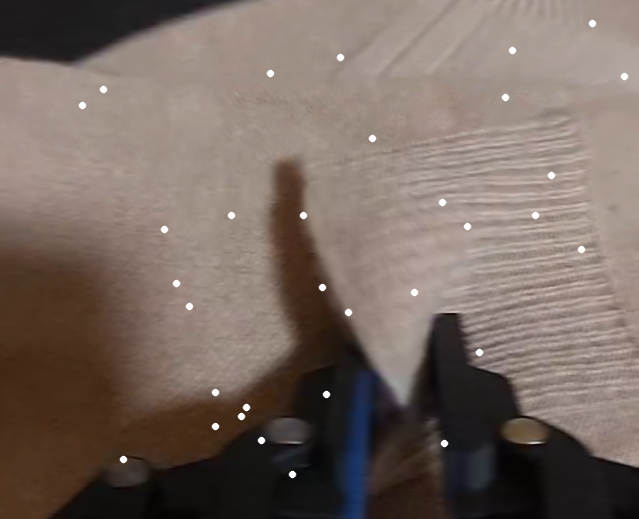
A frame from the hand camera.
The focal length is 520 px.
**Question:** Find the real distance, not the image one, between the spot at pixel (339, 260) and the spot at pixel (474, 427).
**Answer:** 5.1 cm

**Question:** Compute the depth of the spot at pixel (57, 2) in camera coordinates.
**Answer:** 19.9 cm

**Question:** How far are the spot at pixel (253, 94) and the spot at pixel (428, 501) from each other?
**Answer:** 12.2 cm

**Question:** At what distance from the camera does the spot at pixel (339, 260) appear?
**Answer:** 11.7 cm

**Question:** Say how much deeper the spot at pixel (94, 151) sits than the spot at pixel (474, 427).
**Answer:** 6.1 cm

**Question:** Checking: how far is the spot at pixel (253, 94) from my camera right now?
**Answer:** 15.4 cm

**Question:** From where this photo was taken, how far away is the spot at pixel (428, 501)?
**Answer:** 10.1 cm

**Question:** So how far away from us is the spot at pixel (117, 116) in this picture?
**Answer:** 14.5 cm

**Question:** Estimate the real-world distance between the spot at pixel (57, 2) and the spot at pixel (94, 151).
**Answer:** 11.8 cm

